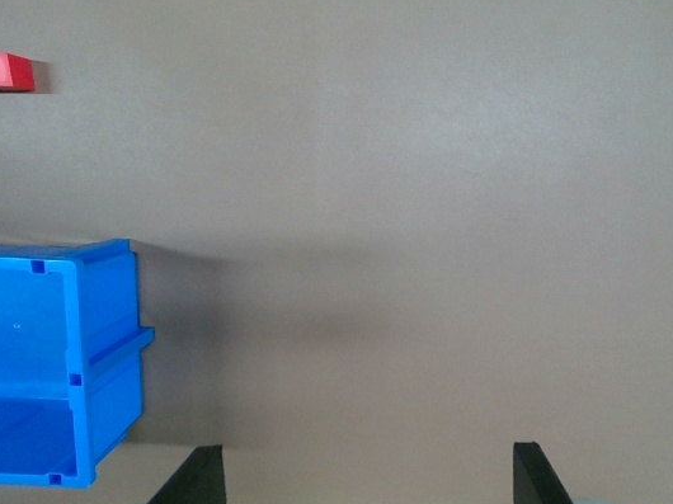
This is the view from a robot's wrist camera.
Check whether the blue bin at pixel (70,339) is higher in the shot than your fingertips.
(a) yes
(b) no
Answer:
(a)
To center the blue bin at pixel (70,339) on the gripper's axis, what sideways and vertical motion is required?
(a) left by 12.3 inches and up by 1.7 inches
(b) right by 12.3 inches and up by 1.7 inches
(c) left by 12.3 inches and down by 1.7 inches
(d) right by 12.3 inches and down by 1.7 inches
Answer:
(c)
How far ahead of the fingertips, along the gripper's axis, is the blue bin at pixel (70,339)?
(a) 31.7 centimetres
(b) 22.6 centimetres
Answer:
(a)
